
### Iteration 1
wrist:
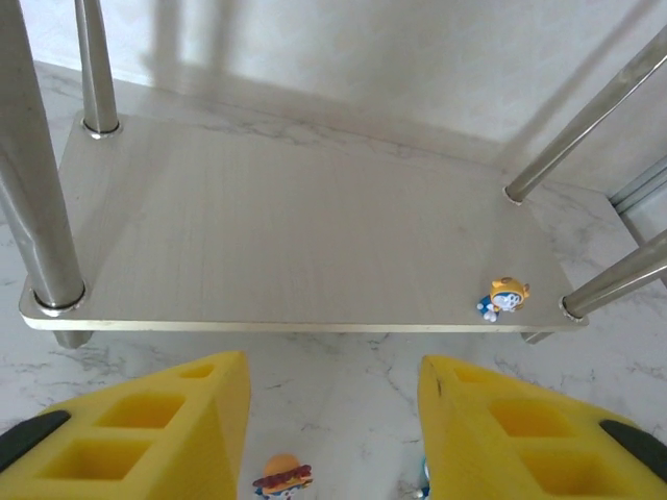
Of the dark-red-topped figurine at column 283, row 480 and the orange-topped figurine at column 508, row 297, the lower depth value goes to the dark-red-topped figurine.
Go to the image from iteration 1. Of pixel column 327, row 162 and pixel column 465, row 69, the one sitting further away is pixel column 465, row 69.

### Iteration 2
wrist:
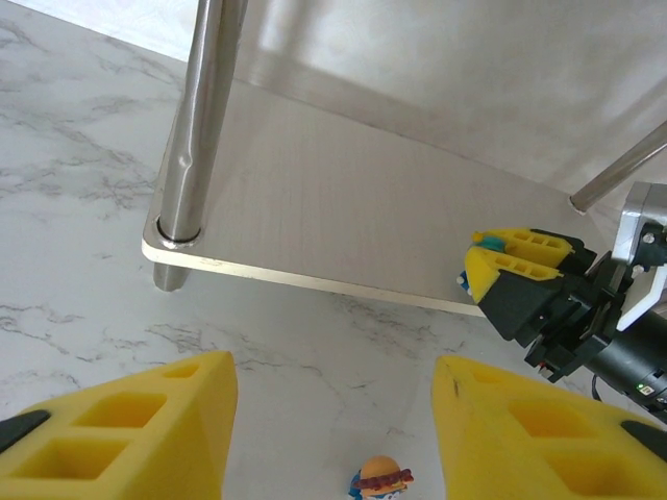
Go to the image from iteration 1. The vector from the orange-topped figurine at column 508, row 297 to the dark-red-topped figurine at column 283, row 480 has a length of 0.231m.

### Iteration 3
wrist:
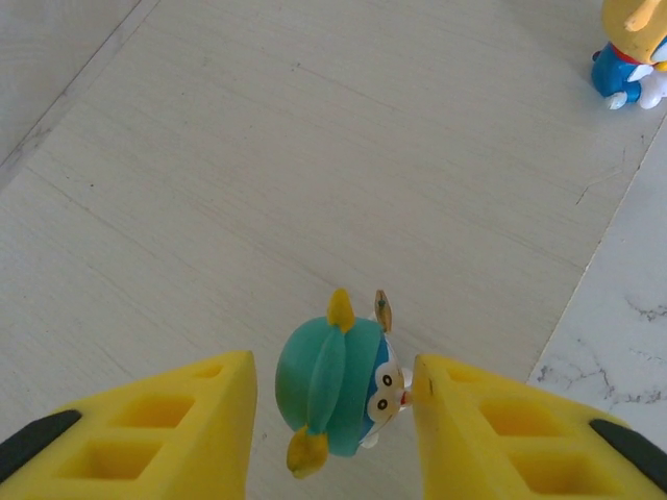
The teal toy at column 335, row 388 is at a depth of 0.076m.
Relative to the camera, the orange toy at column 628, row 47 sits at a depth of 0.105m.

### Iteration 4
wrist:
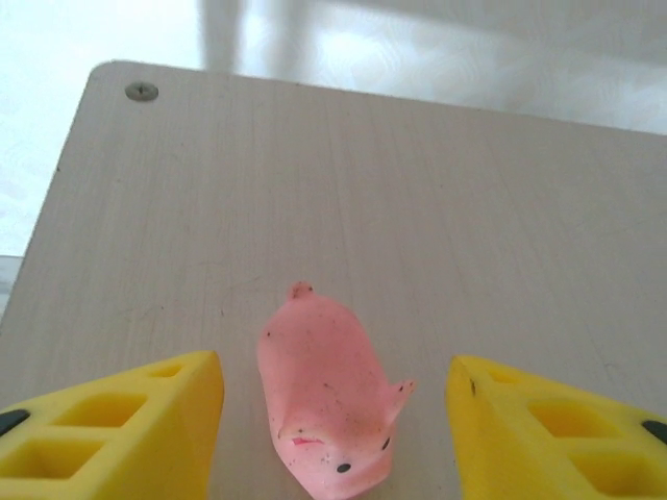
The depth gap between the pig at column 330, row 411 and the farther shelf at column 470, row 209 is 0.082m.
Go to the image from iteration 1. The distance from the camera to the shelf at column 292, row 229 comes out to 0.353m.
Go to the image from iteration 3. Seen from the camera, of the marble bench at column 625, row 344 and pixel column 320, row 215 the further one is the marble bench at column 625, row 344.
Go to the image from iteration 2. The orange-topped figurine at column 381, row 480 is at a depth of 0.250m.
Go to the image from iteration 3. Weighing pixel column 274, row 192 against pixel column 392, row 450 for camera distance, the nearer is pixel column 392, row 450.
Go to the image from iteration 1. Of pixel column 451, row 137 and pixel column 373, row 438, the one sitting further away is pixel column 451, row 137.
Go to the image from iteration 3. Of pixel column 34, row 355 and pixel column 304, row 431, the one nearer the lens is pixel column 304, row 431.
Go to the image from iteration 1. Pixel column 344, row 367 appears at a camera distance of 0.368m.
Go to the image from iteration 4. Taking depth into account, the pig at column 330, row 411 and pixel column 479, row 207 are 0.116m apart.
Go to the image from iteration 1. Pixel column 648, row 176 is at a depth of 0.732m.
